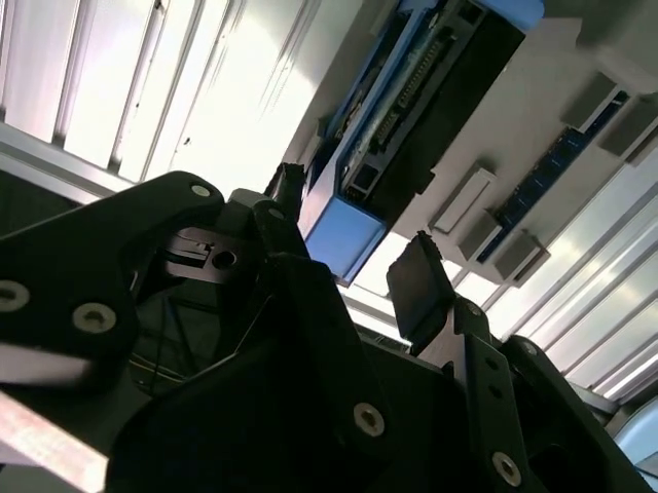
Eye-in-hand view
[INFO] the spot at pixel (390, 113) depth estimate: 5.0 in.
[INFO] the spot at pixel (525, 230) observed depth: 12.2 in.
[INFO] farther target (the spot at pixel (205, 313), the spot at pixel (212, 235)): The spot at pixel (205, 313).
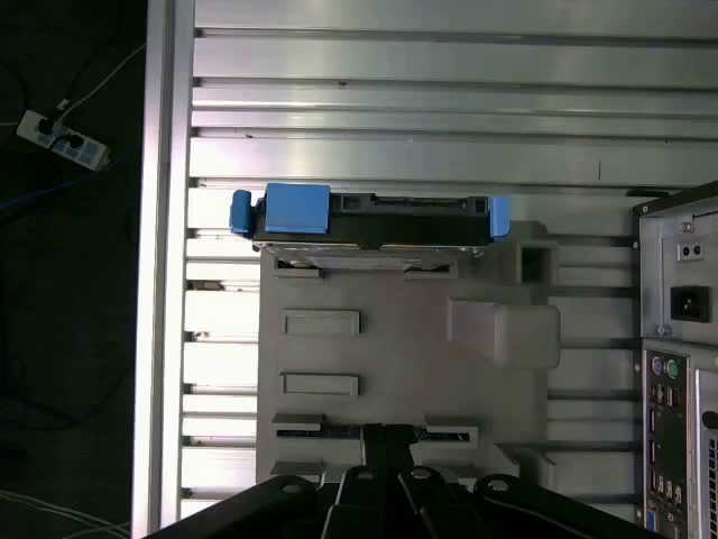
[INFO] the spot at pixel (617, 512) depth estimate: 13.2 in.
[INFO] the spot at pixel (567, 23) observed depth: 13.7 in.
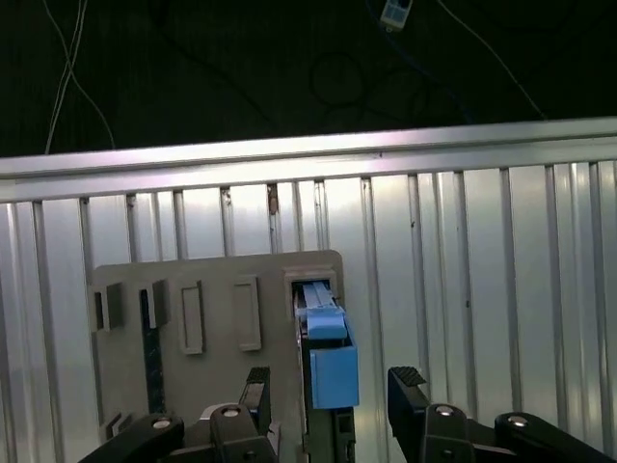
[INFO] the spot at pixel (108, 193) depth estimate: 12.7 in.
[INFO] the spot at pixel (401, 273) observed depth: 12.9 in.
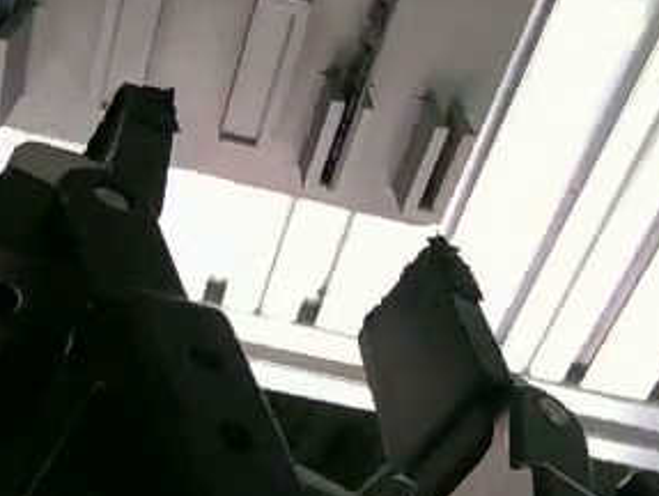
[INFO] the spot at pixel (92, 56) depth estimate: 12.1 in.
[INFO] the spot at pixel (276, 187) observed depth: 13.4 in.
